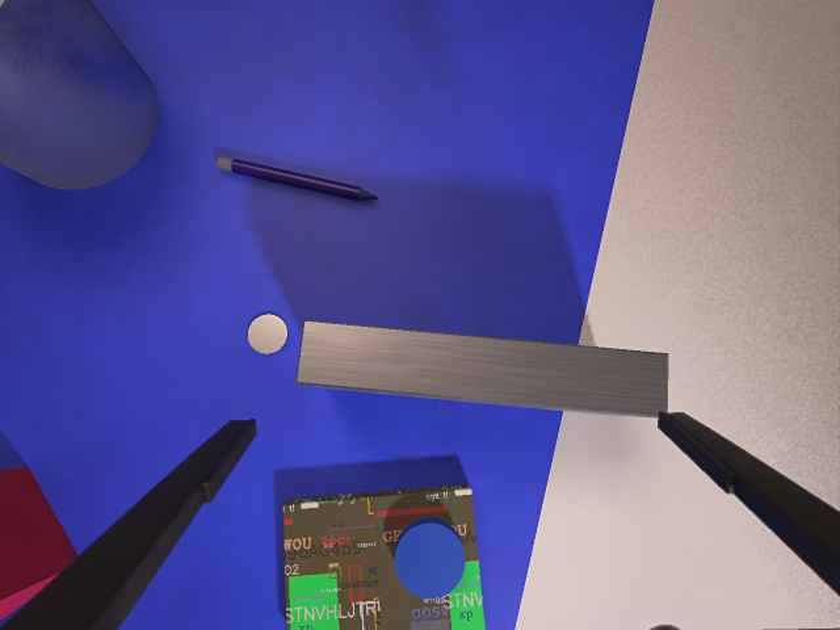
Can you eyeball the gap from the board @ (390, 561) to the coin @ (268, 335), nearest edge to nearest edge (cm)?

about 7.4 centimetres

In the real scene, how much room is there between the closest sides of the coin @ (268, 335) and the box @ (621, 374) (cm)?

about 2.5 centimetres

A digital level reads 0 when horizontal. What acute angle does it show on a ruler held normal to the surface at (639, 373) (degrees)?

about 90°

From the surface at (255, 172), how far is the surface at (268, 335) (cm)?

about 9.1 centimetres

